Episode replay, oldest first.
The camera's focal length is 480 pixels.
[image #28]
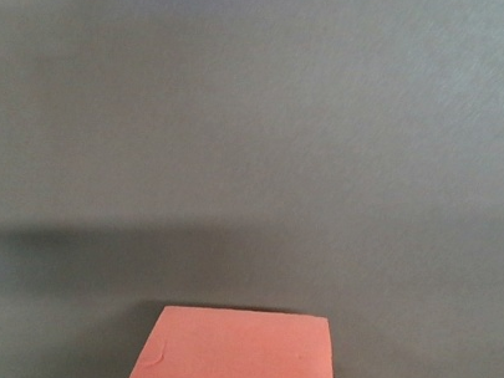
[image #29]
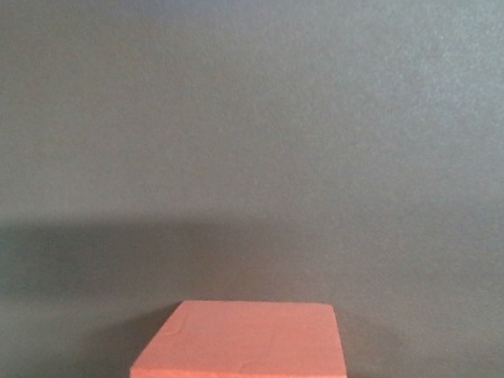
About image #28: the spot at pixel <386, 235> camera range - 19.1 centimeters
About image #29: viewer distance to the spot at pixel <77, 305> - 19.3 centimeters
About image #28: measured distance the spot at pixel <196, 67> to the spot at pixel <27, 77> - 7.0 centimeters
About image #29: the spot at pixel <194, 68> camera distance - 18.0 centimeters
